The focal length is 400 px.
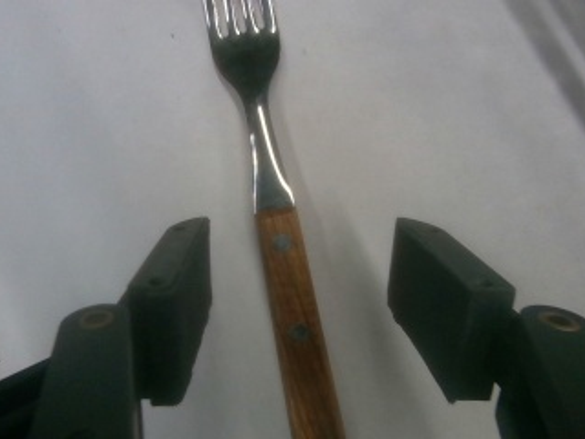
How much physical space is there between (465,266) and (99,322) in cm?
6.6

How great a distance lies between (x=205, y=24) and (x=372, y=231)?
0.093 m

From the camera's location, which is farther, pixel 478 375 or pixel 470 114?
pixel 470 114

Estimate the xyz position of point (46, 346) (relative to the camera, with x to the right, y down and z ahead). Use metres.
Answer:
(-0.085, 0.044, 0.131)

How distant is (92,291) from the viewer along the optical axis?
0.434 feet

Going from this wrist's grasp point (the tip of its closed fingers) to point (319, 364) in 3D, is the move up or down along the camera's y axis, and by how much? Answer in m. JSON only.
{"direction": "down", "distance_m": 0.037}

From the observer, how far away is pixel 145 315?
66mm

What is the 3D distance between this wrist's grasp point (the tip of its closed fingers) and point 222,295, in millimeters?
36

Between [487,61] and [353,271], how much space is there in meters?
0.083

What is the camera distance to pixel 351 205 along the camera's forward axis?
0.133 metres

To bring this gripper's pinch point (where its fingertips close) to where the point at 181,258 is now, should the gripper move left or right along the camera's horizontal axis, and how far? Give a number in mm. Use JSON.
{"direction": "left", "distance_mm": 23}

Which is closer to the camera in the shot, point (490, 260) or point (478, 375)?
point (478, 375)

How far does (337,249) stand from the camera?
132mm

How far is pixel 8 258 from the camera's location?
0.133m

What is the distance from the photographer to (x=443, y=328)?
78mm

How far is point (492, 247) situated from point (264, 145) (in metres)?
0.081

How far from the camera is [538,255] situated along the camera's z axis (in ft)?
0.430

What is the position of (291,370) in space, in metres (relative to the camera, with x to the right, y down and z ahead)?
(0.000, 0.045, 0.118)

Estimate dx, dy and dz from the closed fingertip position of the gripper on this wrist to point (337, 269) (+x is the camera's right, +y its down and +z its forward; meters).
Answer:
(0.014, 0.010, 0.019)

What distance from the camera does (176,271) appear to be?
73mm

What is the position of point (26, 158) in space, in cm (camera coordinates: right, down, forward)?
(-9.6, -2.2, 13.6)

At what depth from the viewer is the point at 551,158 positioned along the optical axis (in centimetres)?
13.3

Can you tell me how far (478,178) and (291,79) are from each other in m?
0.070

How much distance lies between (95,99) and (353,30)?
94 millimetres

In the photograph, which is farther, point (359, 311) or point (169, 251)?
point (359, 311)
